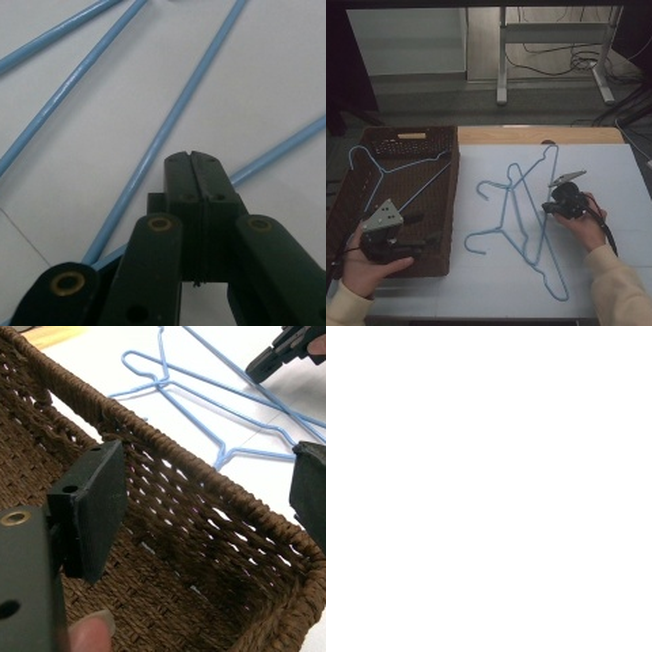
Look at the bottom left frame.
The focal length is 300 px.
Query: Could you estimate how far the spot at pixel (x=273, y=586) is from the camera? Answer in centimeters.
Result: 14.0 centimeters
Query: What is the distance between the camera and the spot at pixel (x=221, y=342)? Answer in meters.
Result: 0.441 meters
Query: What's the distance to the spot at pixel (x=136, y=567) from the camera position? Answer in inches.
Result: 9.0 inches
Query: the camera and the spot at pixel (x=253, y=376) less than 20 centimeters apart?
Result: No
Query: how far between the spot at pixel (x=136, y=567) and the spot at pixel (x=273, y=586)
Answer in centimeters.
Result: 11.6 centimeters
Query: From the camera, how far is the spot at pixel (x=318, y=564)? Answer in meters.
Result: 0.110 meters
